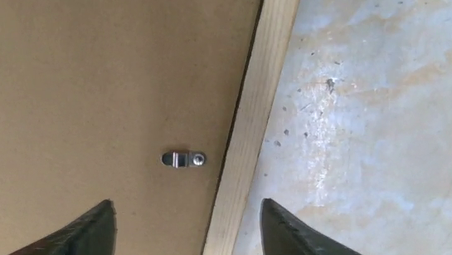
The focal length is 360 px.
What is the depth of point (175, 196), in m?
0.200
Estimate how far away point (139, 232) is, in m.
0.210
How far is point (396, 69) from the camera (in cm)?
17.3
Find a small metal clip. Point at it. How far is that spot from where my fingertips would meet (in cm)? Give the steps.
Where the fingertips would meet: pixel (188, 206), depth ≈ 14.9 cm
Small metal clip: pixel (176, 159), depth ≈ 19.0 cm
Ahead = object depth − fingertip depth = 19.0 − 14.9 = 4.1 cm
Right of the fingertips ≈ -0.7 cm
Down from the fingertips ≈ -1.9 cm
Total distance = √(ahead² + right² + down²) = √(4.1² + (-0.7)² + (-1.9)²) = 4.6 cm
